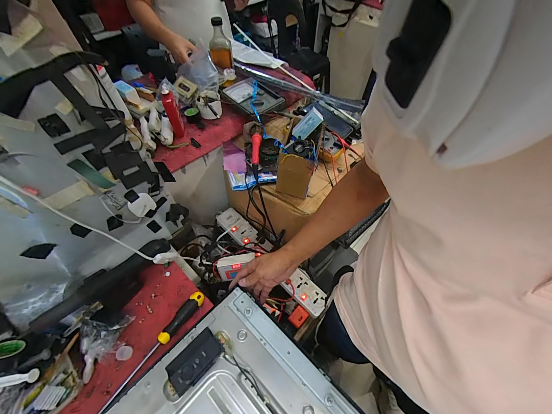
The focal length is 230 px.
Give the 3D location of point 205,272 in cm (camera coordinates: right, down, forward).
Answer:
(-19.5, 18.1, 64.9)

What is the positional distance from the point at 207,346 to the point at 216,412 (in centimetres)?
9.7

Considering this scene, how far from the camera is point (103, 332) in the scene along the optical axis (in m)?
0.42

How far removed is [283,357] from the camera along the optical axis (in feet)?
1.37

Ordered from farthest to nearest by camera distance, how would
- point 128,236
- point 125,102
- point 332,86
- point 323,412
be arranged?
point 332,86
point 125,102
point 128,236
point 323,412

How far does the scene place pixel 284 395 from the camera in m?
0.39

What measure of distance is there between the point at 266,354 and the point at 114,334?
0.28 metres

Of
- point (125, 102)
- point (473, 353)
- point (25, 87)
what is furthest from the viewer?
point (125, 102)

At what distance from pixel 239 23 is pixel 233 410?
2204 mm

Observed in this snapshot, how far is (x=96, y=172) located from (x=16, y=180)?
8.1 cm

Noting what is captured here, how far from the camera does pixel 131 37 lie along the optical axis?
44.12 inches

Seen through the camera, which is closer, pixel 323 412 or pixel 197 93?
pixel 323 412

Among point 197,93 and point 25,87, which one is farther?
point 197,93

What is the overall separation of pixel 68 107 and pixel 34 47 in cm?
6.2

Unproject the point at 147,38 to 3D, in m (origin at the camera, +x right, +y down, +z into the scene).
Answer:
(-0.604, -0.791, 1.100)

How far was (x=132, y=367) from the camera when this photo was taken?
0.42 meters

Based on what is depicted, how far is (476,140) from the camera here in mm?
176

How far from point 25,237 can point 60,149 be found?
0.14 meters

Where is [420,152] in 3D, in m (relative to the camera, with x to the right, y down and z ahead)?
(0.124, -0.047, 0.202)

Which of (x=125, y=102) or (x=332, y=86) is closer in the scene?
(x=125, y=102)

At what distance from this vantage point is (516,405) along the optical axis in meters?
0.19

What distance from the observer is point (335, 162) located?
26.24 inches

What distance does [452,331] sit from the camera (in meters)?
0.23
